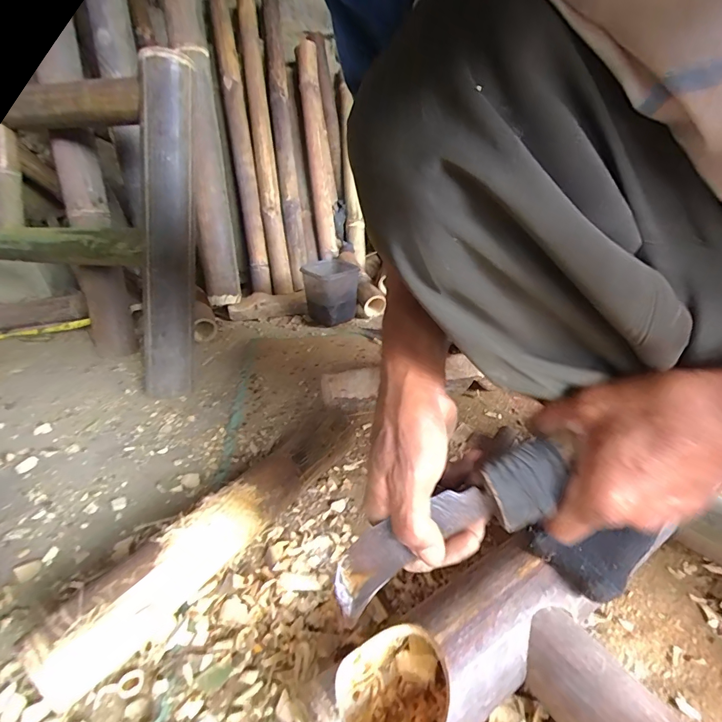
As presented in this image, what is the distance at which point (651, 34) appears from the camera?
142mm

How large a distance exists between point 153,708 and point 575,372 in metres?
0.390

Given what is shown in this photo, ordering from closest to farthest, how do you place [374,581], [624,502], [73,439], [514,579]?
[624,502] → [374,581] → [514,579] → [73,439]

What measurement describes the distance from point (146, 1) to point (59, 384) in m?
1.029

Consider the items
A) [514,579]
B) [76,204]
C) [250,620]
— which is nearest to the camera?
[514,579]

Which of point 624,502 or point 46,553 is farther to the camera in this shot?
point 46,553

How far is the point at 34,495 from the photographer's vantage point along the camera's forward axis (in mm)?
479

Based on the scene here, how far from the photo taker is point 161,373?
2.058ft

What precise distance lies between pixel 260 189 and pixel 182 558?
947 millimetres

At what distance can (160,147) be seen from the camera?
55.8 centimetres

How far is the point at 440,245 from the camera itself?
0.178 metres

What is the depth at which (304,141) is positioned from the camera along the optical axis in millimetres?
1107

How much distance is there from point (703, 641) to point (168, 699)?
0.434 metres

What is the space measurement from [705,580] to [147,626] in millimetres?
502

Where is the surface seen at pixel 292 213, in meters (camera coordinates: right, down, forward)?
(-0.183, -0.394, 1.061)

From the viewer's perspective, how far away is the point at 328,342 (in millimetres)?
821

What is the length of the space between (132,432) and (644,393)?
616 millimetres

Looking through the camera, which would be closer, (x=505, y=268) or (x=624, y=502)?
(x=505, y=268)

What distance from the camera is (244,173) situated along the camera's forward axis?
1.041m

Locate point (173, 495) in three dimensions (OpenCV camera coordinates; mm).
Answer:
(-228, 164, 481)

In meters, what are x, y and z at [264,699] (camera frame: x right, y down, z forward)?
(-0.073, 0.258, 0.301)

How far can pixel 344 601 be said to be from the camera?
273 millimetres

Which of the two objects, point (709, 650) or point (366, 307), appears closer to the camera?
point (709, 650)
